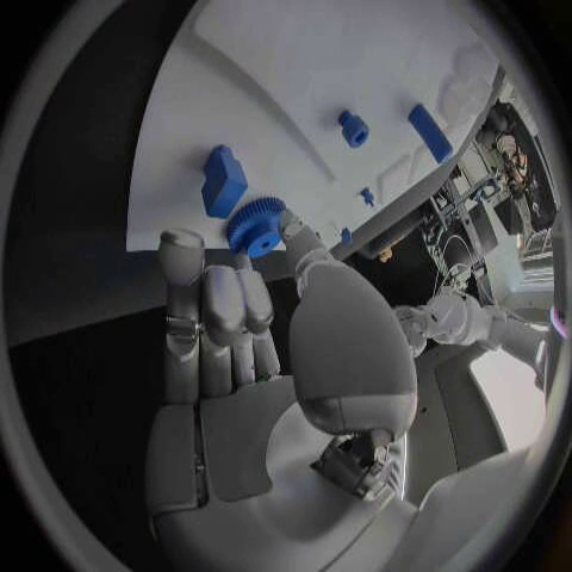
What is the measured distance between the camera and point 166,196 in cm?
7.4

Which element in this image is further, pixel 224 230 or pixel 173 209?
pixel 224 230

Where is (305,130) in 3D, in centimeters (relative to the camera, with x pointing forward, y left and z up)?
(6.9, -1.3, 6.5)

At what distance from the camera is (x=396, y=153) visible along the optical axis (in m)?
0.128

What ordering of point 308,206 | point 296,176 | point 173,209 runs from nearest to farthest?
point 173,209
point 296,176
point 308,206

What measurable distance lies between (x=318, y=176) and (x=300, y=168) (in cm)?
2.5

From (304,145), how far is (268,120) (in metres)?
0.033

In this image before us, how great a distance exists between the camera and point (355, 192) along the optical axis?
0.597 feet

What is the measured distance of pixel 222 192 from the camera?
6.4 centimetres

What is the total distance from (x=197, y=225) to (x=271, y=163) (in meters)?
0.066

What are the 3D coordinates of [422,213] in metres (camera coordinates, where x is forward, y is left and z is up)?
(0.995, -1.185, 0.484)

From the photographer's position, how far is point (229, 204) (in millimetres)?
72

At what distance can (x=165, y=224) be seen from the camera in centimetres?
9.0

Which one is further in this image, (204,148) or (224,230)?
(224,230)

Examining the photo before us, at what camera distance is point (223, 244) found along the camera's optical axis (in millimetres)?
150

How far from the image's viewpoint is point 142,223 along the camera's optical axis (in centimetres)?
7.7

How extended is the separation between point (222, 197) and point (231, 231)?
6.1 centimetres

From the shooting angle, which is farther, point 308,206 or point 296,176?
point 308,206

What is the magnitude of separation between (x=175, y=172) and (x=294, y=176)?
85 mm

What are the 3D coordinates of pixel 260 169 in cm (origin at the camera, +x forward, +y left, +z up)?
(9.5, 1.4, 6.1)

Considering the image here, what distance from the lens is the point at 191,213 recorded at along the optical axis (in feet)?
0.319

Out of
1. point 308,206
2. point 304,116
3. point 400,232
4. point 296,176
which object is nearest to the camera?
point 304,116

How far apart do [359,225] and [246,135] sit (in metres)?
0.329
